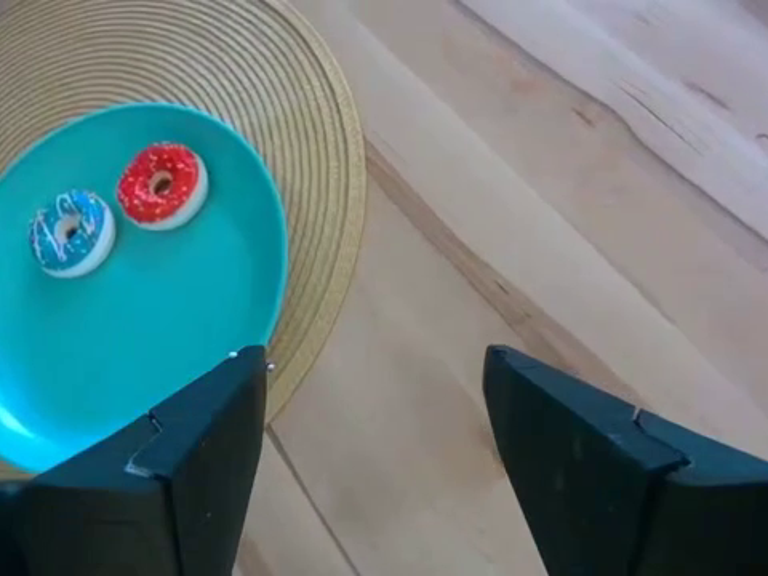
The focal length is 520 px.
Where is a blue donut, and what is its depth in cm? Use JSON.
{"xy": [74, 223], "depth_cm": 28.0}
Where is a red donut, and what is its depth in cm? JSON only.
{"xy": [164, 184], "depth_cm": 27.7}
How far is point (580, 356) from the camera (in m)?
0.226
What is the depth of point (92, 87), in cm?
33.6
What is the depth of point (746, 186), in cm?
23.0
